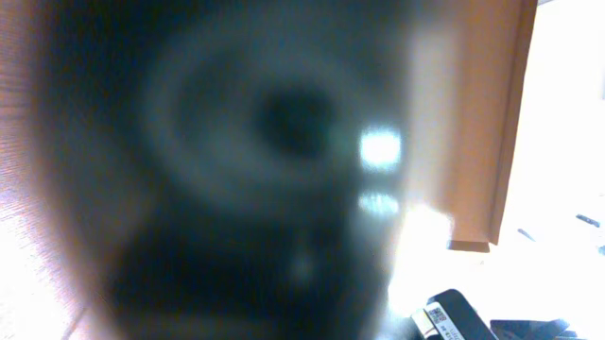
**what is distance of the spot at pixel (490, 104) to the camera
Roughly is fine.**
88 cm.

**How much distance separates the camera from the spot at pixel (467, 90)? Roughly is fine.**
84 cm.

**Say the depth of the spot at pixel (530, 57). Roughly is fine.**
90 cm.

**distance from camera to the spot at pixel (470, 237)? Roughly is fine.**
97 cm.

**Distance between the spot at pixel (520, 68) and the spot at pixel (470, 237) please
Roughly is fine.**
52 cm.

